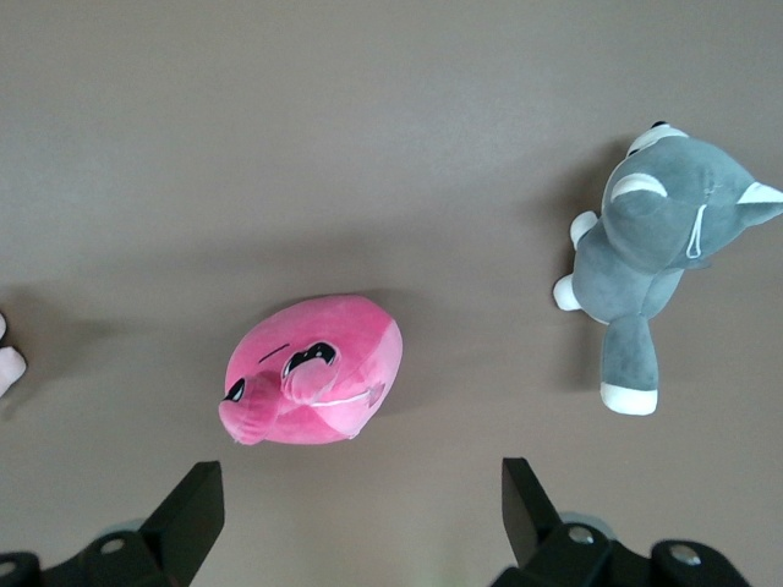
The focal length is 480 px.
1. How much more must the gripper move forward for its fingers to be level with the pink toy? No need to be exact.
Approx. 20 cm
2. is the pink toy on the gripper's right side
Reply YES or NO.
NO
